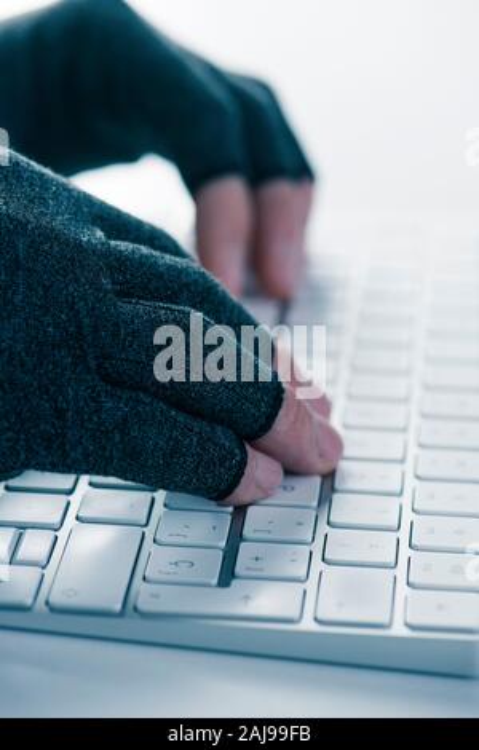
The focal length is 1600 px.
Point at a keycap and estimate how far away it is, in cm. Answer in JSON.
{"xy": [225, 600], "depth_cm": 33.0}
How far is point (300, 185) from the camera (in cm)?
48.3
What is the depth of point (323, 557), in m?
0.340
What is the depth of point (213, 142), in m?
0.472
